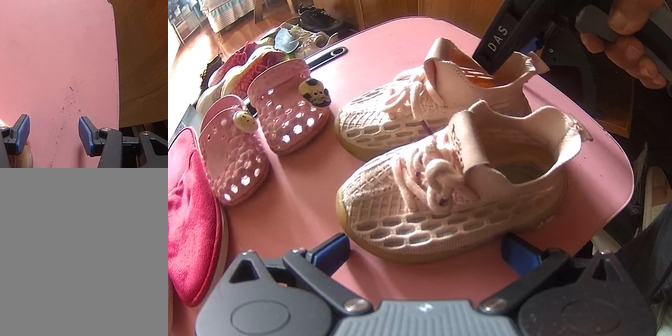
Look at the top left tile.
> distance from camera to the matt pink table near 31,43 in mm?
191
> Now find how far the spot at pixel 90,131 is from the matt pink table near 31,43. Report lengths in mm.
125
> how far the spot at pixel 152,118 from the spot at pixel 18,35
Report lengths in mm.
191
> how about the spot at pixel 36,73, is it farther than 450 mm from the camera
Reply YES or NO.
NO.
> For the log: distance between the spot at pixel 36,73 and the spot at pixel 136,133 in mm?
203
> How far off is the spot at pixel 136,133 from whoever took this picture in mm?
298
